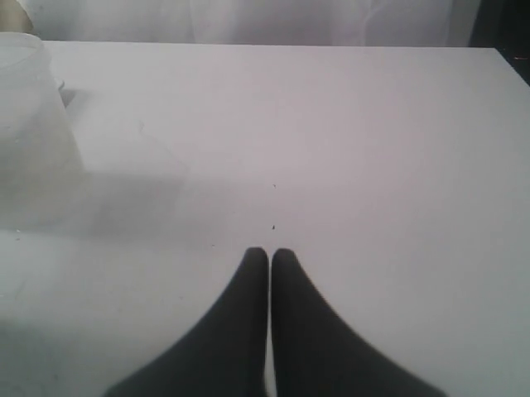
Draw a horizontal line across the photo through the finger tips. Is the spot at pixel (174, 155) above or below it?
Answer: In the photo, the spot at pixel (174, 155) is above the finger tips.
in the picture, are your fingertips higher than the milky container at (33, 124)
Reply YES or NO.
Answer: NO.
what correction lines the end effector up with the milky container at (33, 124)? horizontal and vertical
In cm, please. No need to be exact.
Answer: Left 17 centimeters, then up 1 centimeter.
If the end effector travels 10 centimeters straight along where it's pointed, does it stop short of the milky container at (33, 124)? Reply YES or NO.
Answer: YES.
